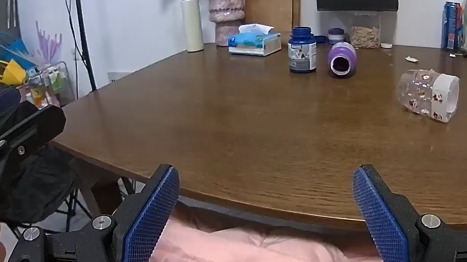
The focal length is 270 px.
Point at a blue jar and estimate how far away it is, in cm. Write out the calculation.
Location: (301, 45)
Opposite edges: (302, 27), (302, 72)
Size in pixels = 72 − 27 = 45 px
Physical size ≈ 10.0 cm
Distance = focal length × physical size ÷ size in pixels = 270 × 10.0 ÷ 45 = 60.0 cm
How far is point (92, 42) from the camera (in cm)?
138.9
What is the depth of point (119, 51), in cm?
132.5
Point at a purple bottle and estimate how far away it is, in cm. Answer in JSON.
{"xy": [342, 55], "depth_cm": 52.7}
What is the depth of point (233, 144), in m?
0.341
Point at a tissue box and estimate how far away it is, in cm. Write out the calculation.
Location: (254, 39)
Opposite edges: (229, 37), (280, 42)
Size in pixels = √((280 − 229)² + (42 − 37)²) = 51 px
Physical size ≈ 15.6 cm
Distance = focal length × physical size ÷ size in pixels = 270 × 15.6 ÷ 51 = 82.6 cm
